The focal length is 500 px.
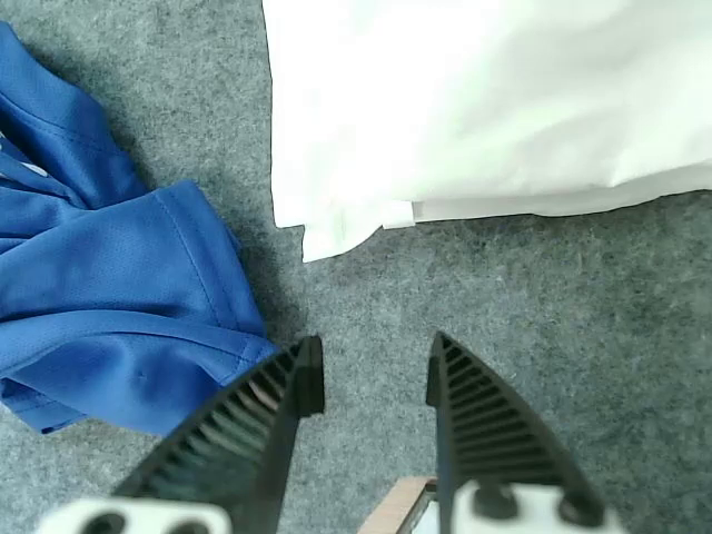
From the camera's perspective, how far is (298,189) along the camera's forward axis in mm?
213

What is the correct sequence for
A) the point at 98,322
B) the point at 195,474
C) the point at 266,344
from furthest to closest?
the point at 266,344 → the point at 98,322 → the point at 195,474

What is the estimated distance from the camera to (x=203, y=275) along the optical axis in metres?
0.204

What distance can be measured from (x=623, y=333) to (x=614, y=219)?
0.048m

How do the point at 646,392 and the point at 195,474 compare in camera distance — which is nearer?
the point at 195,474

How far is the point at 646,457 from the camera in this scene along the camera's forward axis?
216 mm

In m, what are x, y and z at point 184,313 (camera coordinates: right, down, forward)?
(-0.069, 0.018, 0.203)

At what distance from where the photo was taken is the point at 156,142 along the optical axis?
0.238 m

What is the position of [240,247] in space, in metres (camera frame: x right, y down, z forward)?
(-0.053, -0.010, 0.235)

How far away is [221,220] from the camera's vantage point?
0.706 ft

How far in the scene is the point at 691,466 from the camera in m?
0.214

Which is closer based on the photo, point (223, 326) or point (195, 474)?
point (195, 474)

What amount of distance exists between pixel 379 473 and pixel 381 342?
6.0cm

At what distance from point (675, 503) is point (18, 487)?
0.320m

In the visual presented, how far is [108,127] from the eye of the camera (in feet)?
0.756

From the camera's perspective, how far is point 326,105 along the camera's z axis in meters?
0.224

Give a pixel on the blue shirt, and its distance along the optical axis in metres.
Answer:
[101,302], 0.197 metres

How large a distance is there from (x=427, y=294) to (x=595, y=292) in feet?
0.231
